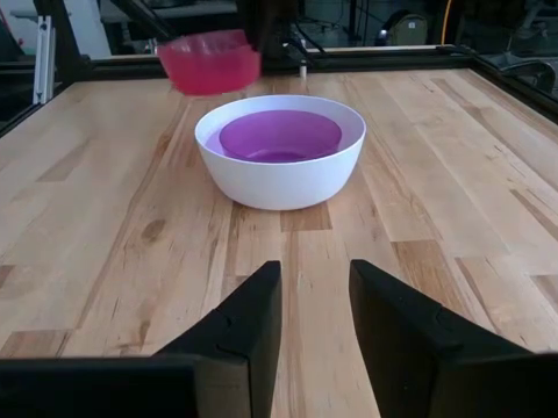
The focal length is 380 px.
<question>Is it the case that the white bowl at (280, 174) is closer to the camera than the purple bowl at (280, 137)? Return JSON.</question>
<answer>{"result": true}</answer>
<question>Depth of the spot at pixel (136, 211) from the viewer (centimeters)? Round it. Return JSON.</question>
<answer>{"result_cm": 36}</answer>
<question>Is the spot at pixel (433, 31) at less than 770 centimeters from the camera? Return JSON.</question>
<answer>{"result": true}</answer>
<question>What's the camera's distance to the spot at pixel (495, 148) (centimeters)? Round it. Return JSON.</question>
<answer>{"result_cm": 43}</answer>
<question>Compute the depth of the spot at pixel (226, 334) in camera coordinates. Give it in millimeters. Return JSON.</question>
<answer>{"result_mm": 64}</answer>
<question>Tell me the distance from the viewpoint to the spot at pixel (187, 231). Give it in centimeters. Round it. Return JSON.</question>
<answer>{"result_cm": 33}</answer>
